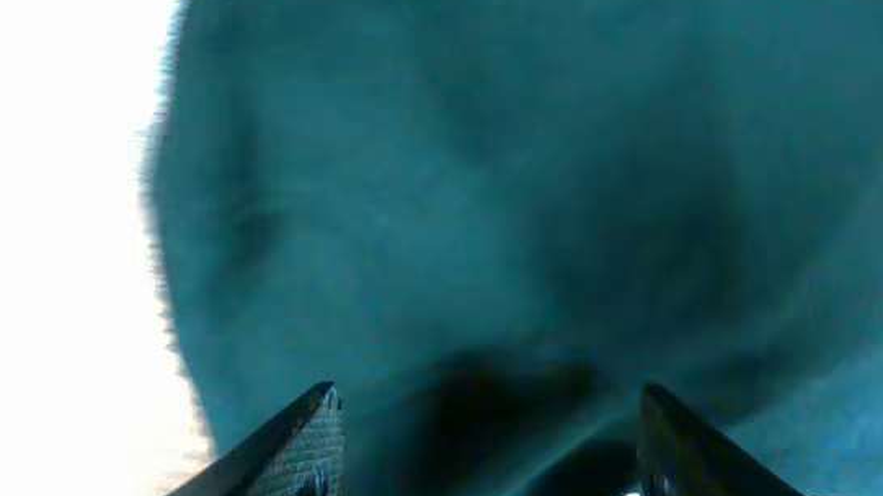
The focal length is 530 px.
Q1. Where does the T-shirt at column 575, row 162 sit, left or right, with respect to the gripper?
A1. right

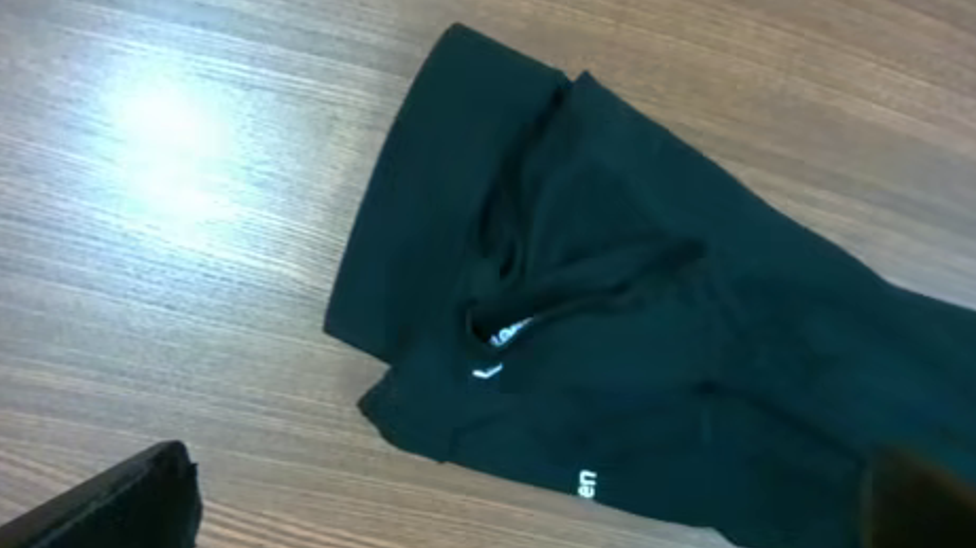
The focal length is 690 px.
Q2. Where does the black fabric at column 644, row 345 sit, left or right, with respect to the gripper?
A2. right

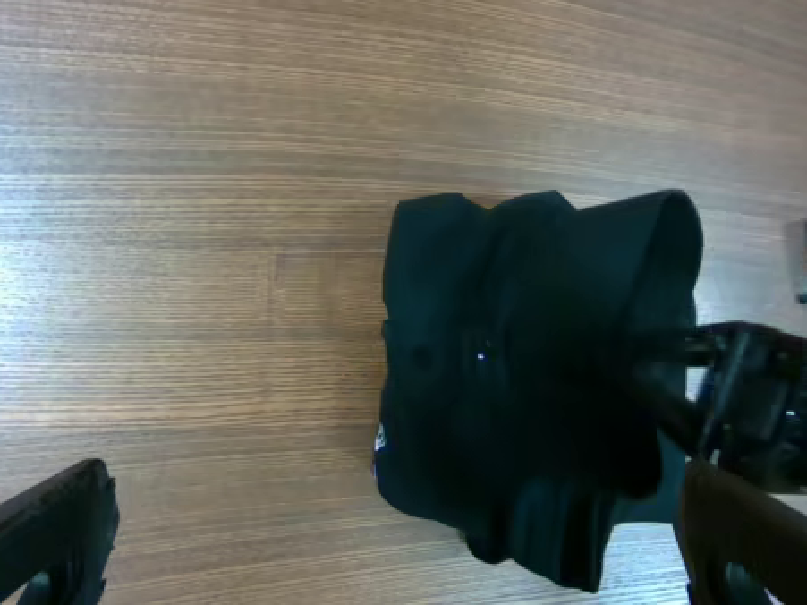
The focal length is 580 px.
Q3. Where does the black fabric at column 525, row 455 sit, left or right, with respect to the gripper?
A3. right

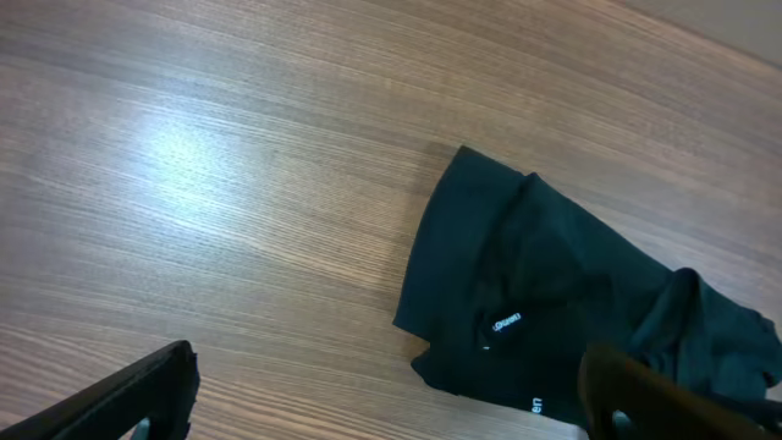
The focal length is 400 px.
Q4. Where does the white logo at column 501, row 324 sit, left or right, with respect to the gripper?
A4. right

